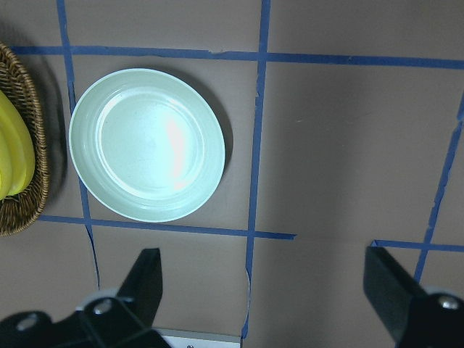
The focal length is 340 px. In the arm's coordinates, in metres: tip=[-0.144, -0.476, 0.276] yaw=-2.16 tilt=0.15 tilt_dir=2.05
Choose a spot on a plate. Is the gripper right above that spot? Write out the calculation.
Plate: at (147, 148)
Spot straight below the gripper: (267, 130)
Error right in the picture ≈ -0.155 m
Error up in the picture ≈ -0.023 m
Picture right, in the arm's axes = (cos(yaw), sin(yaw)) = (cos(-2.16), sin(-2.16)) = (-0.556, -0.831)
Picture up, in the arm's axes = (-sin(yaw), cos(yaw)) = (0.831, -0.556)
Move = error right × picture right + error up × picture up = -0.155 × (-0.556, -0.831) + (-0.023) × (0.831, -0.556) = (0.067, 0.142) m
Goal = tip + move = (-0.144, -0.476) + (0.067, 0.142) = (-0.077, -0.334) m
Distance to move = √(0.067² + 0.142²) = 0.157 m
Lined up (within 0.02 m)? 0.157 ≥ 0.02, so no
